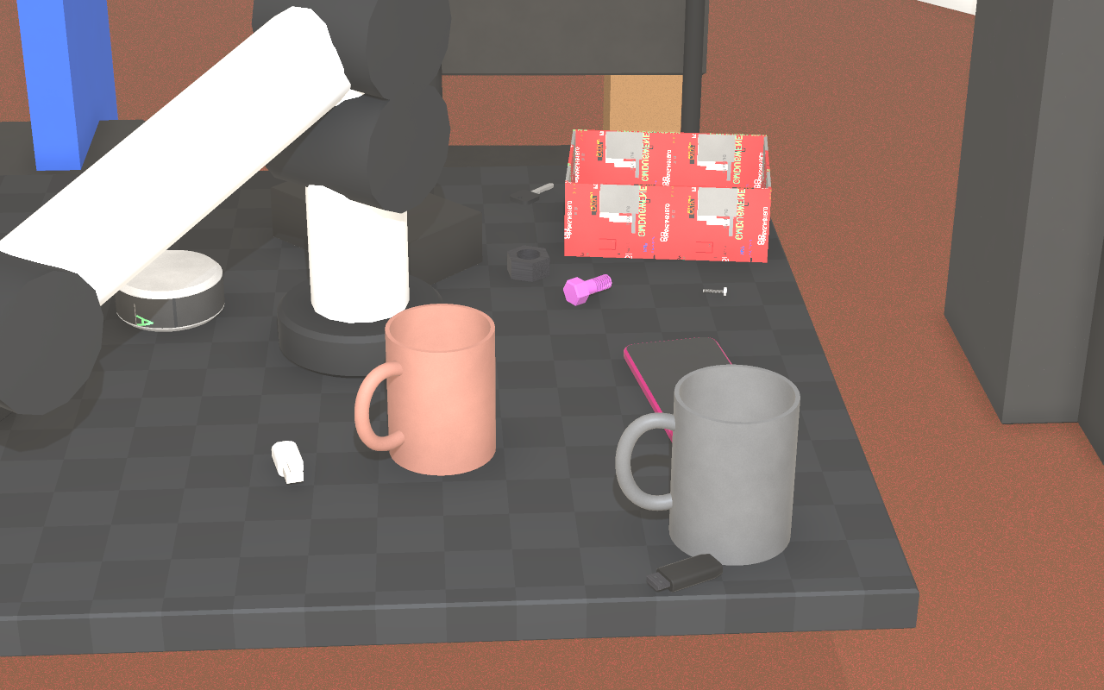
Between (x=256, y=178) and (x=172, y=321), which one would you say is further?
(x=256, y=178)

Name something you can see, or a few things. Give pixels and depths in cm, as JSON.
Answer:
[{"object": "can", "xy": [172, 292], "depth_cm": 156.9}]

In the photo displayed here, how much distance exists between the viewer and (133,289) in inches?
61.94

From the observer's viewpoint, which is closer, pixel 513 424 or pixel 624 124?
pixel 513 424

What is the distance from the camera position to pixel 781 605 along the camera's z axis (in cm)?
127.1

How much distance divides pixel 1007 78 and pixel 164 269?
1.874 meters

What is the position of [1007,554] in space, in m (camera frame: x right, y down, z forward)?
(0.648, 0.297, 2.891)

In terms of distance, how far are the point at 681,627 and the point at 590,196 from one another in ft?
1.690

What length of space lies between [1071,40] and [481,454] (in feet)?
5.921

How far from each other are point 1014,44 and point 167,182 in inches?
79.86

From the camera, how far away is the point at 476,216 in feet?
5.505

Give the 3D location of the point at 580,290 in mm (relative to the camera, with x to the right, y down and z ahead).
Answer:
(23, -44, 1623)

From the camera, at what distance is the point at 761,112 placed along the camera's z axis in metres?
4.466

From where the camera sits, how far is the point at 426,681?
8.577 feet

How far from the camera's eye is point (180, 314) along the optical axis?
157.6 centimetres

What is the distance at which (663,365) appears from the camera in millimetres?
1522

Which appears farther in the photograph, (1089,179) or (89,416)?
(1089,179)

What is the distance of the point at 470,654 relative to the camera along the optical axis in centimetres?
266.8
